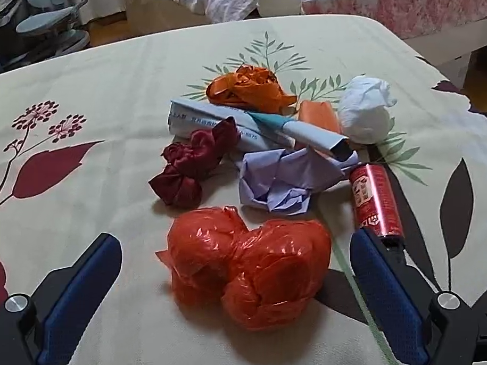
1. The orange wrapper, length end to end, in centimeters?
7 cm.
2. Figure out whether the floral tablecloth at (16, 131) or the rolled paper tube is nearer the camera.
The rolled paper tube.
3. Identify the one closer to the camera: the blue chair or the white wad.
The white wad.
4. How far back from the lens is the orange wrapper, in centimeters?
23 cm.
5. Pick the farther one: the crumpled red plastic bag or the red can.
The red can.
